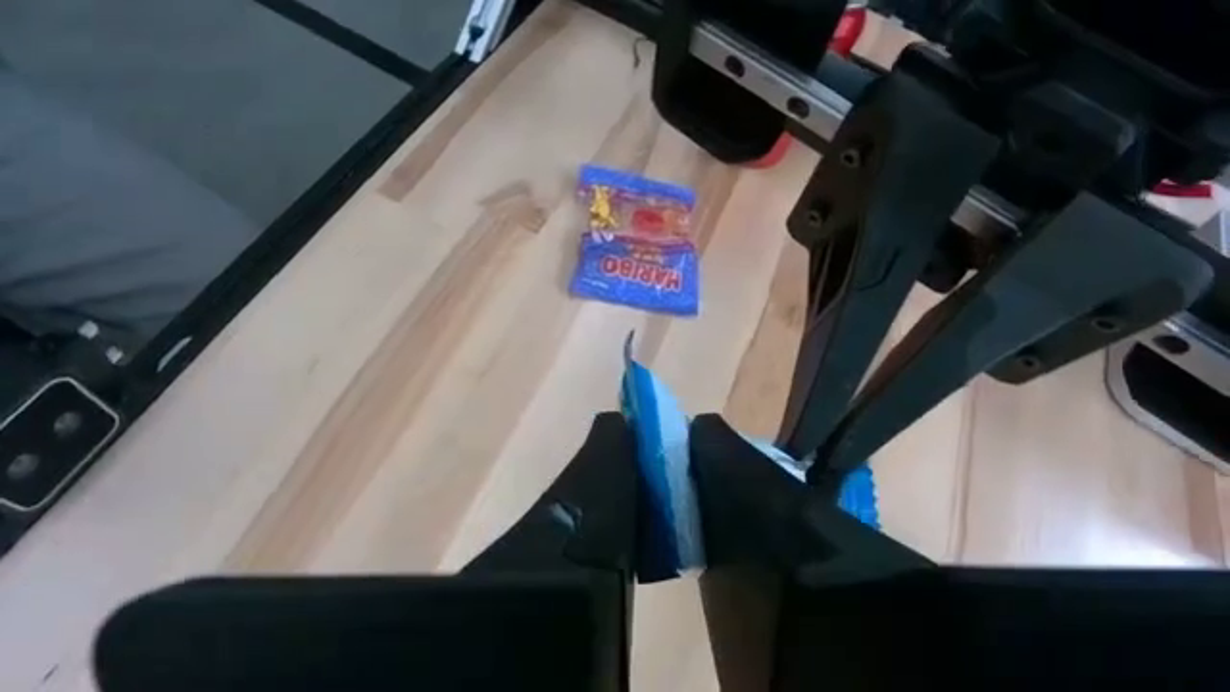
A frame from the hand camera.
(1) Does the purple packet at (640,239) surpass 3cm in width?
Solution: yes
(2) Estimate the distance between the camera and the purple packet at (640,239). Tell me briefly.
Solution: It's roughly 36.2cm from the lens.
